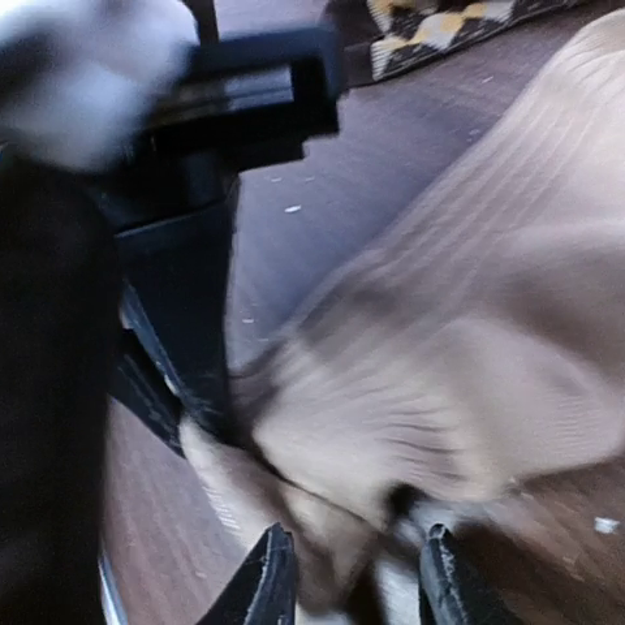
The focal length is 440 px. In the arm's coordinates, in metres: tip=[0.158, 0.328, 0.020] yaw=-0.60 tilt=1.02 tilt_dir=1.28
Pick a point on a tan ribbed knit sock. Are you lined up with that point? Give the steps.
Tan ribbed knit sock: at (472, 357)
Going straight down, the gripper lands at: (383, 545)
Offset right in the picture ≈ 0.029 m
Offset up in the picture ≈ 0.046 m
Picture right, in the arm's axes = (cos(yaw), sin(yaw)) = (cos(-0.60), sin(-0.60)) = (0.825, -0.565)
Picture up, in the arm's axes = (-sin(yaw), cos(yaw)) = (0.565, 0.825)
Move = offset right × picture right + offset up × picture up = 0.029 × (0.825, -0.565) + 0.046 × (0.565, 0.825) = (0.050, 0.022) m
Goal = tip + move = (0.158, 0.328) + (0.050, 0.022) = (0.208, 0.350) m
Distance to move = √(0.050² + 0.022²) = 0.055 m
Lined up (within 0.02 m)? 0.055 ≥ 0.02, so no
